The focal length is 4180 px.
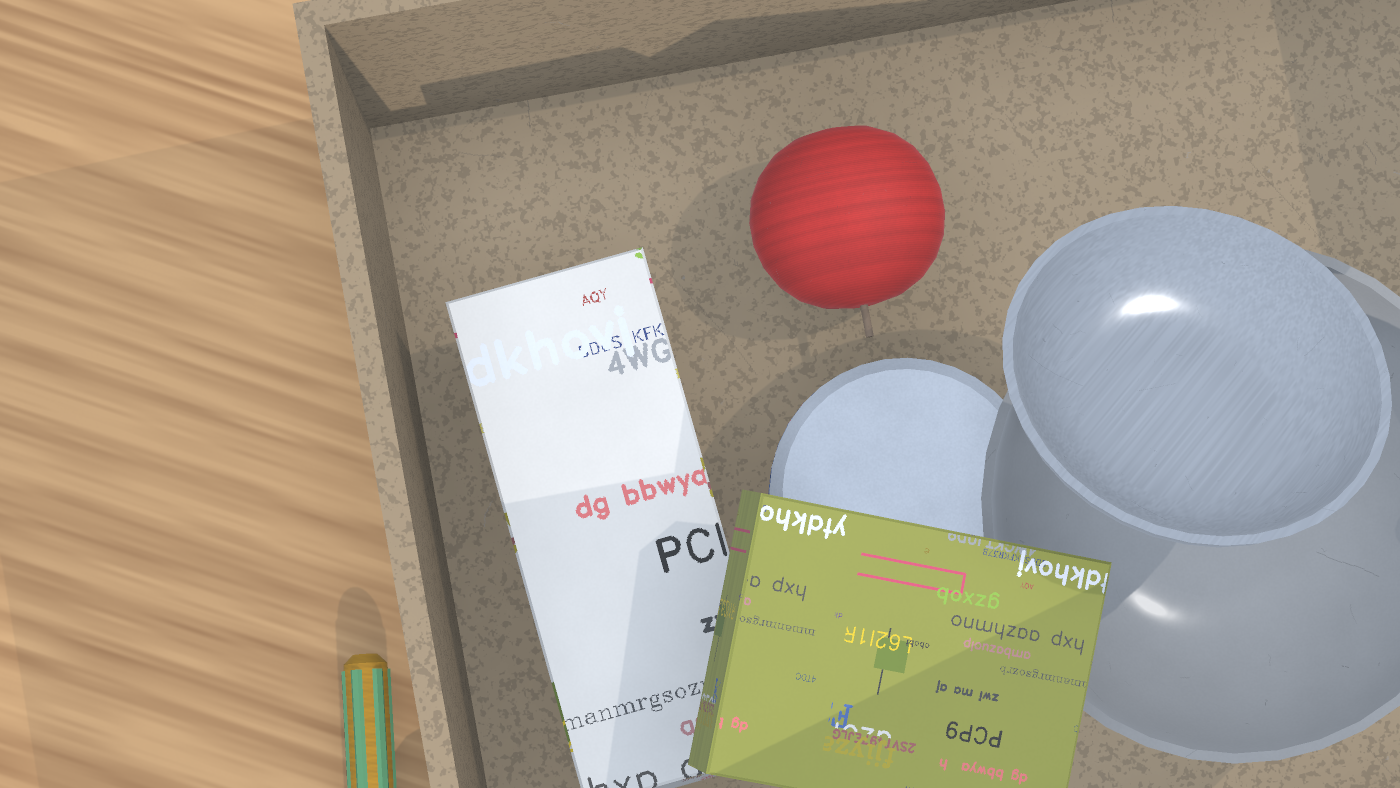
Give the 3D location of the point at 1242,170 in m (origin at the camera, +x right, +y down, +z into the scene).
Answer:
(0.175, -0.072, 1.347)

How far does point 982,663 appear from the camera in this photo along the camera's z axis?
120.4cm

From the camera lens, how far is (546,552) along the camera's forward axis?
1.24m

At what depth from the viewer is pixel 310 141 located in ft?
4.43

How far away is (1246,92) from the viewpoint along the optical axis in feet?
4.43

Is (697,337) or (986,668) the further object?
(697,337)

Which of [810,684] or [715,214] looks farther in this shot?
[715,214]

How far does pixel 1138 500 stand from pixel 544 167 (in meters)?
0.25

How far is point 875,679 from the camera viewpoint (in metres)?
1.20

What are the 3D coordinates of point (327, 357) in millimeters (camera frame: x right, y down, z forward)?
(-120, -12, 1343)

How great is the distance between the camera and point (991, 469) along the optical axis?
123.2cm

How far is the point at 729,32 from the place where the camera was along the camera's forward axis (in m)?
1.30

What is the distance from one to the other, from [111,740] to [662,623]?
203mm

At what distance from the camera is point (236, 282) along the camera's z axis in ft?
4.42

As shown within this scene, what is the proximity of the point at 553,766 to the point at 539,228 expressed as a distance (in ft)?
0.57

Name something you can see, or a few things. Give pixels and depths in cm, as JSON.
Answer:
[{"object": "bowl", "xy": [1196, 376], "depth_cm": 122.4}]

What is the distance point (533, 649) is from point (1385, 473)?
27.4 cm
